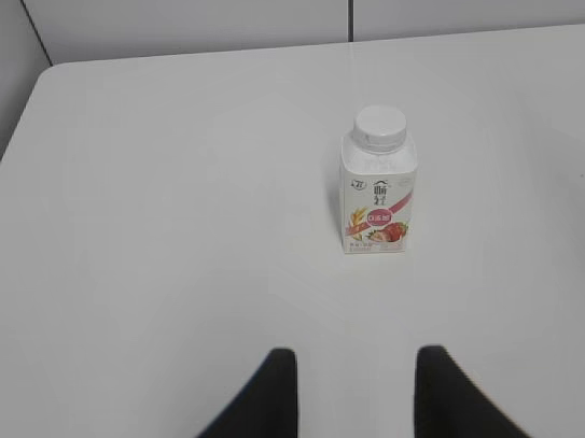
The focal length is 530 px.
Question: Tell me the width of the bottle near (378, 189) in the real world. [millimetres] Return JSON.
Answer: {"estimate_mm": 54}

Question: what depth is the bottle near (378, 189) at
[millimetres] Return JSON.
Answer: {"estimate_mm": 387}

Question: So how far away from us is the cap near (380, 125) in this picture? [millimetres] Return JSON.
Answer: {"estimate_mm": 365}

